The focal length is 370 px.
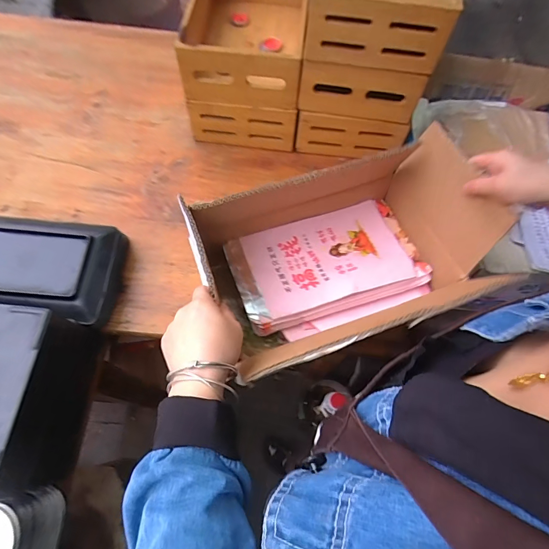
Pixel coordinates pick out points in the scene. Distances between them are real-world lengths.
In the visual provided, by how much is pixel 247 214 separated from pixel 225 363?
274mm

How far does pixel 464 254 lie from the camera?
1.698 feet

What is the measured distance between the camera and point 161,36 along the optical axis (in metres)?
0.877

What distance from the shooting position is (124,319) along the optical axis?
601 millimetres

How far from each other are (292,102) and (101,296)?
469 mm

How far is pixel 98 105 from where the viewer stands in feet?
2.624

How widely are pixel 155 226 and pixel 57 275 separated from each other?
18.7cm

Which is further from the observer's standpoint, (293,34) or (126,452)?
(126,452)

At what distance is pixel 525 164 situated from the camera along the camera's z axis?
38.9 cm

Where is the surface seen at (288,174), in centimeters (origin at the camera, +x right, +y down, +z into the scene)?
(2.8, -19.9, 74.0)

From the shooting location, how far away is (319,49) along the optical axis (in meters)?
0.582

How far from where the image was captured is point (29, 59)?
85.9cm

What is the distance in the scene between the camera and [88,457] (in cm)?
117.1

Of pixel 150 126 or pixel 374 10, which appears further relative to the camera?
pixel 150 126

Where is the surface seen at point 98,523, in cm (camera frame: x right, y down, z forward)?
(-42.6, 60.5, 86.3)

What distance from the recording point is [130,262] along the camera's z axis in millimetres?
646

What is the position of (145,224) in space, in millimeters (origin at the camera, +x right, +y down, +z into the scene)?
(-239, -91, 681)

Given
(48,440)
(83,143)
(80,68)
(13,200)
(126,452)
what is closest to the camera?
(48,440)

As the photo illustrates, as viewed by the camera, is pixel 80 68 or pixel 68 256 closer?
pixel 68 256

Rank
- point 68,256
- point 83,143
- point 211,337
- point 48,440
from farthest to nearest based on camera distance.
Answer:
point 83,143, point 68,256, point 48,440, point 211,337

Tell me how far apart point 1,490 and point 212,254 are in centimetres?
41.0

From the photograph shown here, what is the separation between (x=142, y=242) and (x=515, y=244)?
0.621 meters

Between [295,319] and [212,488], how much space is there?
0.925 ft
